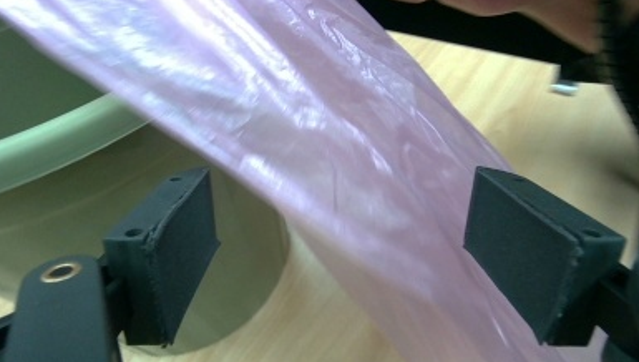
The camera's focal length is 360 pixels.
Q: Which one's further back, the liner near x=334, y=176 or the spot at x=58, y=264?
A: The liner near x=334, y=176.
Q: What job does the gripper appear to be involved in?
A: It seems to be handling a thin plastic bag beside a bin, perhaps to line it.
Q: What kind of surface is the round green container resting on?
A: A light wood-look surface
Q: checking depth order, the spot at x=609, y=178 or the spot at x=493, y=268 nearer the camera?
A: The spot at x=493, y=268.
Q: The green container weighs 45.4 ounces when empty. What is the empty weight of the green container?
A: 45.4 ounces
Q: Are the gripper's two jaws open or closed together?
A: Open
Q: Can you tell how far the bin wall near x=35, y=151 is from the camera, in cm?
A: Approximately 9.6 centimetres.
Q: distance from camera to the spot at x=626, y=153, in cm?
A: Approximately 32.6 centimetres.
